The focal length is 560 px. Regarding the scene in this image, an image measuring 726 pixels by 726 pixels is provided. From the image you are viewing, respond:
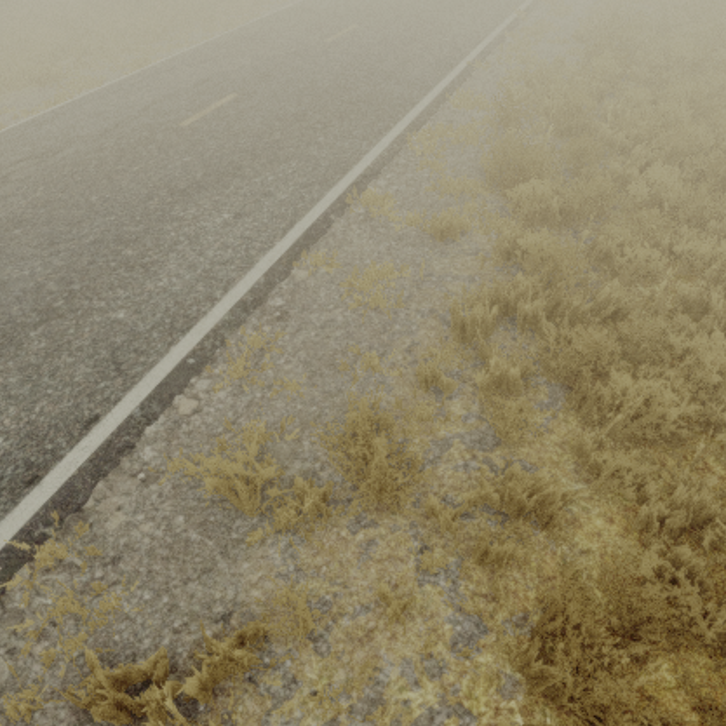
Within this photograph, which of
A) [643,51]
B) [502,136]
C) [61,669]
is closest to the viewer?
[61,669]

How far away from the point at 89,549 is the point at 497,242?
16.9 ft

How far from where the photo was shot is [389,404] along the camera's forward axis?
16.5 feet

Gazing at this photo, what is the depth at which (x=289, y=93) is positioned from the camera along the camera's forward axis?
37.0 feet

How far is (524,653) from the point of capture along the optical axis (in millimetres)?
3249

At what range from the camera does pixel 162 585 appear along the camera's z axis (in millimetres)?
3834

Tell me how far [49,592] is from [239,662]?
5.00 ft

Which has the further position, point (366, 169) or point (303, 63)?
point (303, 63)

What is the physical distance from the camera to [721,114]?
9167 mm

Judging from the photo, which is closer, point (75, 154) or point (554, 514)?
point (554, 514)

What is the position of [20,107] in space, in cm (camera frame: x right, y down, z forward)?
(-735, -543, 1267)

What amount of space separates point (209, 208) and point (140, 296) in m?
2.07

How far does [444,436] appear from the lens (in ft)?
15.4

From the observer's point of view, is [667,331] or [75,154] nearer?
[667,331]

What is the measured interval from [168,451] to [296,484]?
1298 mm

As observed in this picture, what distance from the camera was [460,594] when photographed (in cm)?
364

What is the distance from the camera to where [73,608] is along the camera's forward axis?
369 centimetres

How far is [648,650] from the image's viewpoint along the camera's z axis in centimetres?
325

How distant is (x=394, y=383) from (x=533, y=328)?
5.35 ft

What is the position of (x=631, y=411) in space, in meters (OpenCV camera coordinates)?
(2.11, 0.40, 4.29)

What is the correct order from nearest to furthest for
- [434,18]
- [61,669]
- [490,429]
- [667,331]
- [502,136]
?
[61,669] < [490,429] < [667,331] < [502,136] < [434,18]

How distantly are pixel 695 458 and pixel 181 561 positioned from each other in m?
4.07

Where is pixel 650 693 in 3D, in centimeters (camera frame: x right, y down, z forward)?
(177, 205, 324)
